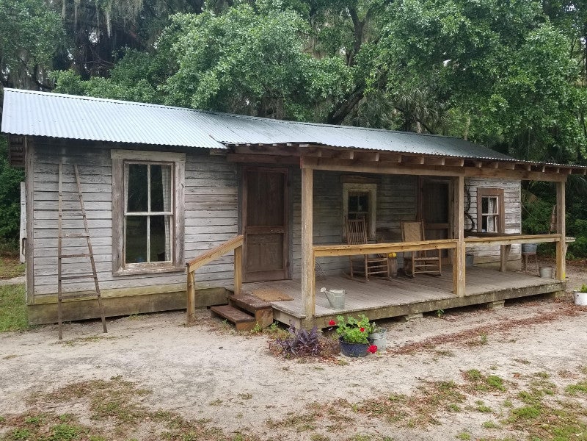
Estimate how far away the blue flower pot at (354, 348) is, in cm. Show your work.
Endpoints: (339, 346), (368, 351)
True size ≈ 33.0 cm
Size in the image = sqrt((368 - 339)^2 + (351 - 346)^2) = 29 px
Focal length ≈ 470 px
Depth = focal length * true size / size in the image = 470 * 33.0 / 29 = 534.8 cm
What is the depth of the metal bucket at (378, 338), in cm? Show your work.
Endpoints: (379, 327), (379, 350)
True size ≈ 28.2 cm
Size in the image = 350 - 327 = 23 px
Depth = focal length * true size / size in the image = 470 * 28.2 / 23 = 576.3 cm
